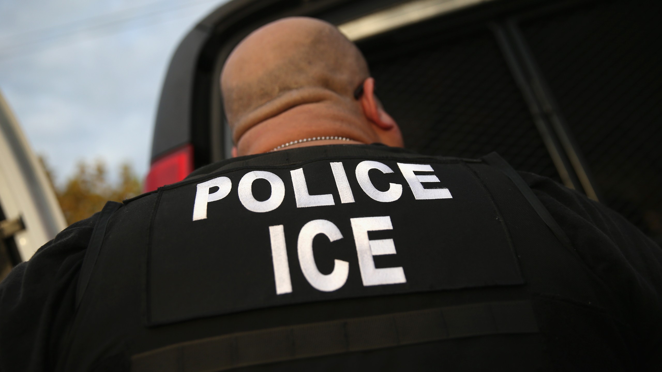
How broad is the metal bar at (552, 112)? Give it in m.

~0.026 meters

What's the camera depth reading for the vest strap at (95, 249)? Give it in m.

~0.502 meters

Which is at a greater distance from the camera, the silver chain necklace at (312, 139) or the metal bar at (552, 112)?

The metal bar

